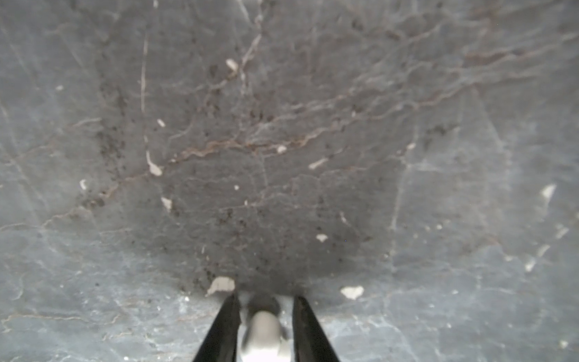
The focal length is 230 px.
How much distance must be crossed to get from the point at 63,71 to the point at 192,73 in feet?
0.13

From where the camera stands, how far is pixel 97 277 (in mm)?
93

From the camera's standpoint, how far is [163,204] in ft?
0.26

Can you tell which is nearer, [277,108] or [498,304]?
[277,108]

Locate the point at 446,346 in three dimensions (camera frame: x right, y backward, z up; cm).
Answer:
(6.5, -10.6, -6.4)

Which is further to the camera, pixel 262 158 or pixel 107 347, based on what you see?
pixel 107 347

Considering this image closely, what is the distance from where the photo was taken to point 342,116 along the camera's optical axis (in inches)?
2.62

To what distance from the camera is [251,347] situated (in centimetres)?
8.9

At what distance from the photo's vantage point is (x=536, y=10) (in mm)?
58

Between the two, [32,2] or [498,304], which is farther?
[498,304]

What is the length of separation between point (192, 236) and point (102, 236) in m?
0.04

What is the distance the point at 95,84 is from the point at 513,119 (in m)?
0.12

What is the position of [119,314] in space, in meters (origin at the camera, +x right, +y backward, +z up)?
(-0.080, -0.102, -0.058)

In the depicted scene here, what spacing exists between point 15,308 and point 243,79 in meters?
0.15

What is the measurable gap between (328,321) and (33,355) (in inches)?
6.55

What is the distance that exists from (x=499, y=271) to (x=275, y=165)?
0.09m

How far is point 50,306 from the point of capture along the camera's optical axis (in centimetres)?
10.1

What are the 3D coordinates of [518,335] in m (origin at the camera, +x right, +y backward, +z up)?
(0.088, -0.102, -0.056)

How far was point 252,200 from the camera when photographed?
0.08 m

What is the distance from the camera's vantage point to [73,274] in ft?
0.30

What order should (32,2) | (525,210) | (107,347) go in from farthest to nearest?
(107,347)
(525,210)
(32,2)

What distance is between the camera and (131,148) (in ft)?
0.23

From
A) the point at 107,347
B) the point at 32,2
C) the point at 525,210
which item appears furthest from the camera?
the point at 107,347
